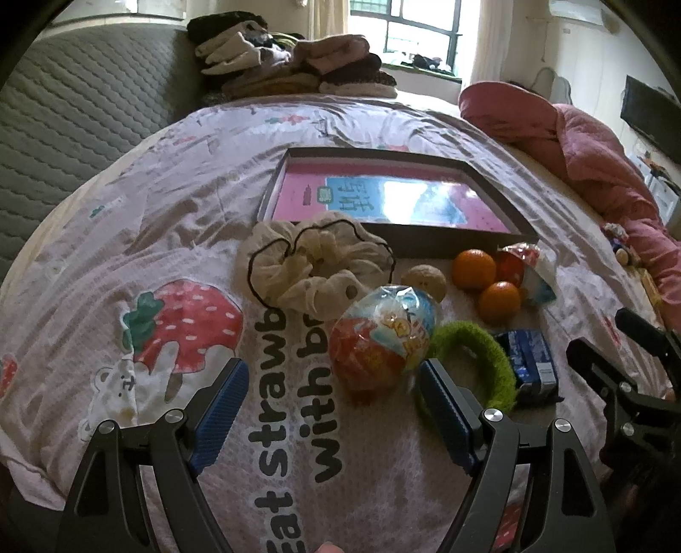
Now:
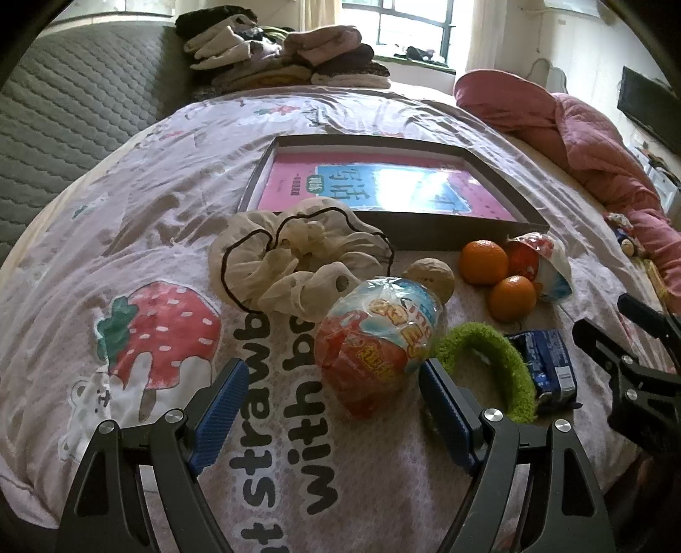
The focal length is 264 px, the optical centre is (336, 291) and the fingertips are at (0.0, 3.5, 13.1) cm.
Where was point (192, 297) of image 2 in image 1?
[215, 293]
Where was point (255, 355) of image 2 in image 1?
[273, 345]
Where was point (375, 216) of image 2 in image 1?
[379, 227]
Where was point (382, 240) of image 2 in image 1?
[385, 250]
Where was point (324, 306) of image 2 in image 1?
[333, 308]
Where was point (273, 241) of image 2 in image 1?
[291, 248]
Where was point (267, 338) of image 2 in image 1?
[284, 330]
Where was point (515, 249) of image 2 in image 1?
[503, 258]
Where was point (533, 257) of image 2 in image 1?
[519, 265]
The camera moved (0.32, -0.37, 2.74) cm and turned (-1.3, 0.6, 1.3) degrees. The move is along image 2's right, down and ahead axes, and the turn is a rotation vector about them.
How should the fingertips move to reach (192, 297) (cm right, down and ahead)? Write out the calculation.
Same point in image 1: (215, 293)
Lens distortion: too large to triangulate
Depth: about 16.5 cm
Right of the camera: about -10.1 cm
Down from the camera: about 0.4 cm
From the fingertips = (right, down, depth) - fingertips = (-10.1, 0.4, 16.5) - (0.0, 3.5, 13.1) = (-10.1, -3.1, 3.4) cm
Would the fingertips close on that exact spot? no
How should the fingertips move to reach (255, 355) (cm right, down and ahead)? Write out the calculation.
Same point in image 1: (273, 345)
Lens distortion: small
Without the rotation = (273, 345) rotated by (1.3, -0.6, -1.3) degrees = (272, 340)
Shift in x = 272 - 255 = 17 px
Pixels from centre = 272 - 336 = -64 px
Depth = (focal length * move right - pixels from centre * move ahead) / shift = (264 * 0.32 - (-64) * 2.74) / 17 = (84.48 - (-175.36)) / 17 = 259.84 / 17 = 15.3 cm
Right of the camera: about -5.0 cm
Down from the camera: about 3.9 cm
From the fingertips = (right, down, depth) - fingertips = (-5.0, 3.9, 15.3) - (0.0, 3.5, 13.1) = (-5.0, 0.4, 2.2) cm
Would the fingertips close on that exact spot? no
